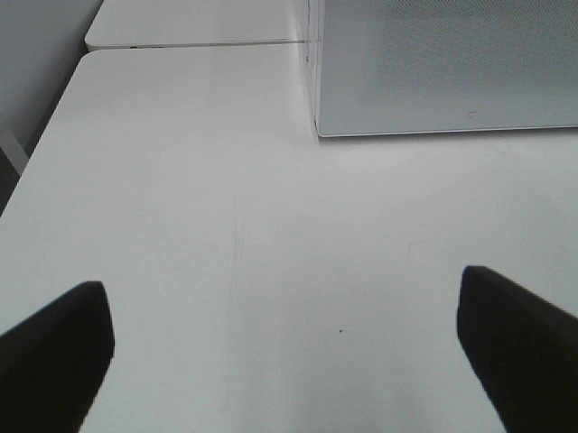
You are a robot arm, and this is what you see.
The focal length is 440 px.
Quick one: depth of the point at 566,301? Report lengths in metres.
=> approximately 0.379 metres
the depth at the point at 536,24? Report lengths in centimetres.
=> approximately 41.6 centimetres
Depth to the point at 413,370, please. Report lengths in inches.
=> approximately 13.6 inches
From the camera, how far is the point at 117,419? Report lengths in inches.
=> approximately 13.0 inches
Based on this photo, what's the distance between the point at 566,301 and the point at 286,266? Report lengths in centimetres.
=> approximately 23.9 centimetres
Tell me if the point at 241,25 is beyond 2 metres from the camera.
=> no
